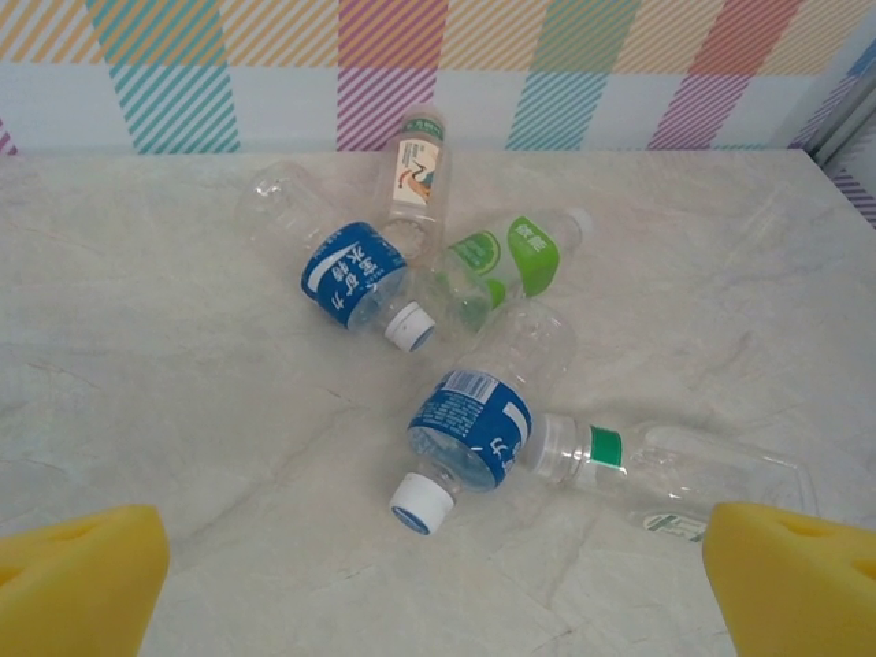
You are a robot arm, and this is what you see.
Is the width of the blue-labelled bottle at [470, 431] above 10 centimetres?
No.

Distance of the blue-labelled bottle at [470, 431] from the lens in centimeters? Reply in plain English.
29.1 centimetres, roughly.

